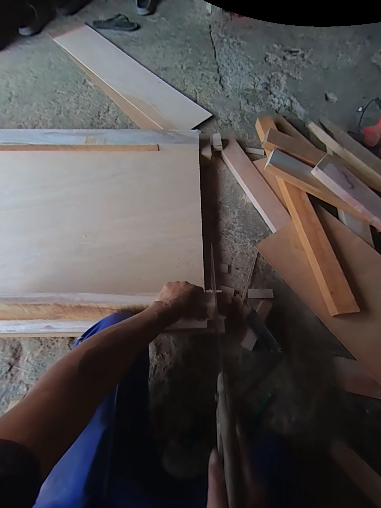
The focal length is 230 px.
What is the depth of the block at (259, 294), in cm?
70.9
